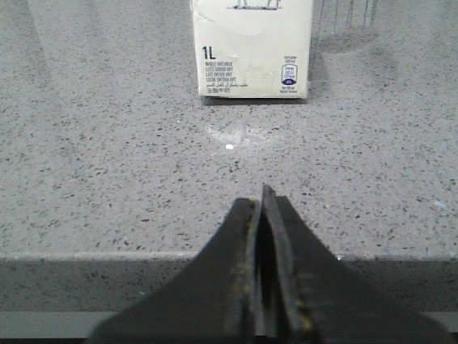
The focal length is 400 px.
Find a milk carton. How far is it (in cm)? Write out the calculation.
Position in the image: (251, 0)
Edge pixels: (193, 26), (310, 26)
Apparent size = 310 - 193 = 117 px
True size: about 7.2 cm
Depth = focal length * true size / apparent size = 400 * 7.2 / 117 = 24.6 cm
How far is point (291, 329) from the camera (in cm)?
6.2
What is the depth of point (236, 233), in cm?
9.4
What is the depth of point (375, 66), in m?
0.330
